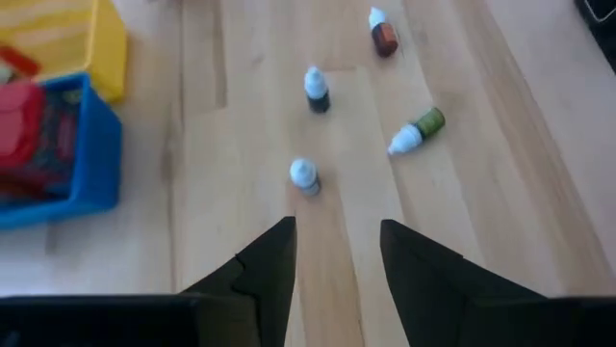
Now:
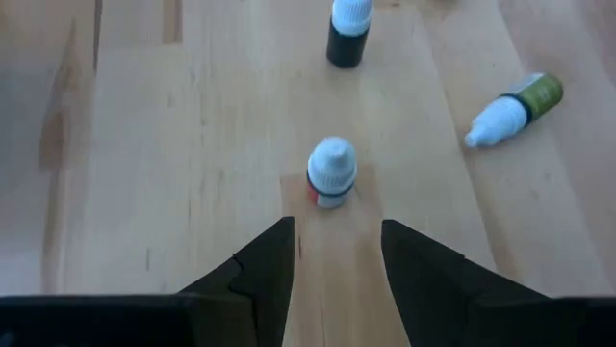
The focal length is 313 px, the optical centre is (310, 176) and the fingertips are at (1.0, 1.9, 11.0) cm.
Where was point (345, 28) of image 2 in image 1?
[313, 96]
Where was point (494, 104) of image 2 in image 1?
[402, 129]
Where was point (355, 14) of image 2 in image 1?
[317, 89]
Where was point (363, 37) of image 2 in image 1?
[324, 98]
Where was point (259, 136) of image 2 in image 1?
[271, 159]
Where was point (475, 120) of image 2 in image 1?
[392, 140]
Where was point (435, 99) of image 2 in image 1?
[374, 128]
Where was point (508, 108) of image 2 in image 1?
[410, 131]
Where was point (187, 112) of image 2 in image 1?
[233, 148]
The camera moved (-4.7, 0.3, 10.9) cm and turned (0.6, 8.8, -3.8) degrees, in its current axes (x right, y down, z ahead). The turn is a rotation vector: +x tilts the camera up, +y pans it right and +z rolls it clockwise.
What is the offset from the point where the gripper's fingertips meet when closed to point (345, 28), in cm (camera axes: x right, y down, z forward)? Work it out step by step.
Same point in image 1: (313, 96)
Lens distortion: small
With the camera's turn undone = (313, 96) rotated by (-0.6, -8.8, 3.8) degrees = (270, 98)
Shift in x = 270 - 345 = -75 px
Pixels from centre = 270 - 310 = -40 px
Depth = (focal length * move right - pixels from centre * move ahead) / shift = (313 * (-4.7) - (-40) * 10.9) / (-75) = (-1471.1 - (-436)) / (-75) = -1035.1 / (-75) = 13.8 cm
Right of the camera = (x - centre x) * depth / focal length = (345 - 310) * 13.8 / 313 = 1.5 cm
Down from the camera = (y - centre y) * depth / focal length = (28 - 176) * 13.8 / 313 = -6.5 cm
Offset = (right, down, depth) - fingertips = (1.5, -6.5, 13.8) - (1.0, 1.9, 11.0) = (0.5, -8.4, 2.8) cm
Would closing now pinch that exact spot? no
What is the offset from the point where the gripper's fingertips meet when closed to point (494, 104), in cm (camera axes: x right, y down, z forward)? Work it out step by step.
Same point in image 1: (402, 129)
Lens distortion: small
With the camera's turn undone = (402, 129) rotated by (-0.6, -8.8, 3.8) degrees = (354, 138)
Shift in x = 354 - 494 = -140 px
Pixels from centre = 354 - 310 = 44 px
Depth = (focal length * move right - pixels from centre * move ahead) / shift = (313 * (-4.7) - 44 * 10.9) / (-140) = (-1471.1 - 479.6) / (-140) = -1950.7 / (-140) = 13.9 cm
Right of the camera = (x - centre x) * depth / focal length = (494 - 310) * 13.9 / 313 = 8.2 cm
Down from the camera = (y - centre y) * depth / focal length = (104 - 176) * 13.9 / 313 = -3.2 cm
Offset = (right, down, depth) - fingertips = (8.2, -3.2, 13.9) - (1.0, 1.9, 11.0) = (7.2, -5.1, 2.9) cm
Would closing now pinch that exact spot? no
